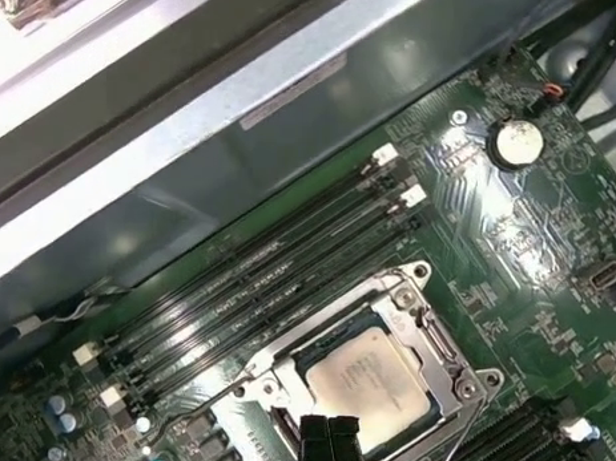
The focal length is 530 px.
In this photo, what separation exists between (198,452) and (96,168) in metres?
0.176

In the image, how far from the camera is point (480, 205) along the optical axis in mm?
233

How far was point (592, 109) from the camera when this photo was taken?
0.825 ft

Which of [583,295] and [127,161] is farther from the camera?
[583,295]

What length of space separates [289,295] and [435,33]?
0.401 feet

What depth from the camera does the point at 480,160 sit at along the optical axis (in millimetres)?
234

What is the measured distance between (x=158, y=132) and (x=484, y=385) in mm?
192

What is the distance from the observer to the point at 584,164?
0.234 metres

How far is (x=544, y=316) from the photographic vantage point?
9.05 inches

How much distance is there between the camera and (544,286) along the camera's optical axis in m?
0.231

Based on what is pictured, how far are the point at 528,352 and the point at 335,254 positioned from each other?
94mm

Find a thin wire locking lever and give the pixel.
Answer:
(457, 447)

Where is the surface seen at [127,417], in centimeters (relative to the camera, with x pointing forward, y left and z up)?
(20.7, 7.2, -7.5)

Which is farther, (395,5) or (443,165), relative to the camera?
(443,165)

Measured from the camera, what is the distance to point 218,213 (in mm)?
206

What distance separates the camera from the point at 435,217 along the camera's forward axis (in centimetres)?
23.2

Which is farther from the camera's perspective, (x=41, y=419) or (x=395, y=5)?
(x=41, y=419)

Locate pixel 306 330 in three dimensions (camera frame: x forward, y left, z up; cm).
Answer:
(22.6, 0.1, -4.3)

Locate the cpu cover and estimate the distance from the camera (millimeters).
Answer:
(438,348), 222 millimeters
